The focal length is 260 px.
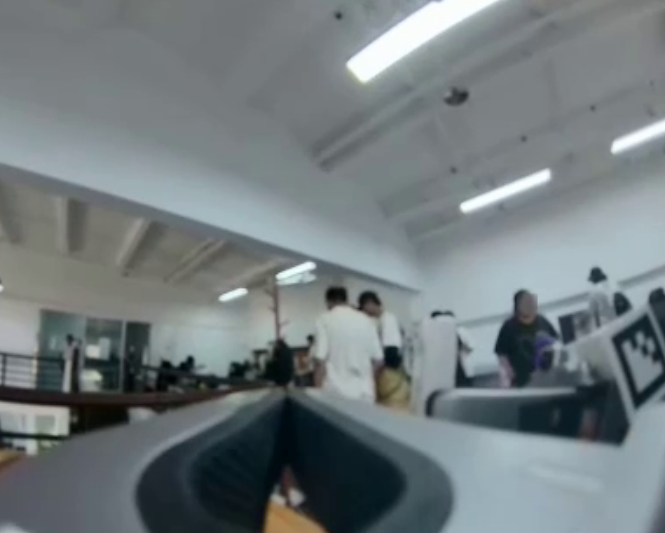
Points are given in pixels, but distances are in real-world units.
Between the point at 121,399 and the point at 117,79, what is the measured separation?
2.269m

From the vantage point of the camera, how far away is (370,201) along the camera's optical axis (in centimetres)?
410.0

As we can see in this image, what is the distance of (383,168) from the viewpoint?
11.953ft

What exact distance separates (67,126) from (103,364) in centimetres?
634.9

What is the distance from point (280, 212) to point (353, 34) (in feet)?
5.889

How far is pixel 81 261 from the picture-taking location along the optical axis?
4.537m

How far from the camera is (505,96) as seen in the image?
260.2 centimetres

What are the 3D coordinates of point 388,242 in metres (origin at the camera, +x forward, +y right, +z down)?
(4.173, 0.884, -0.382)

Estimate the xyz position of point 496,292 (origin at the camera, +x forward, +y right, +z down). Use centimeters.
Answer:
(417.4, 274.2, 43.7)

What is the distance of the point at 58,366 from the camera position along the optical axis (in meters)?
3.762

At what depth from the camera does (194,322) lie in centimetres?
593.2

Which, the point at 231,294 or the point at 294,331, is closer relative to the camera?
the point at 294,331

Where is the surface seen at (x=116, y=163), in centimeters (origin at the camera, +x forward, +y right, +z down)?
(127.0, -136.7, -67.4)

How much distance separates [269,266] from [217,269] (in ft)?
5.206

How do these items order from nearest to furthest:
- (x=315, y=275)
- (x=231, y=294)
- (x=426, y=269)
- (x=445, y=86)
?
(x=445, y=86) < (x=426, y=269) < (x=315, y=275) < (x=231, y=294)

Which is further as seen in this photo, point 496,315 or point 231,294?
point 231,294

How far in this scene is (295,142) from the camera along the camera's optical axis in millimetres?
2943

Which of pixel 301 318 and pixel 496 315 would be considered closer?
pixel 496 315

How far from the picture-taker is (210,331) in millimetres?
6026

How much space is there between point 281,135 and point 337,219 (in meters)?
1.181

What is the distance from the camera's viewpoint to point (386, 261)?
394.4 centimetres

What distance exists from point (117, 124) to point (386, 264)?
3.576 metres

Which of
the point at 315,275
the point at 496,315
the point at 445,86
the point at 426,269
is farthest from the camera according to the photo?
the point at 315,275
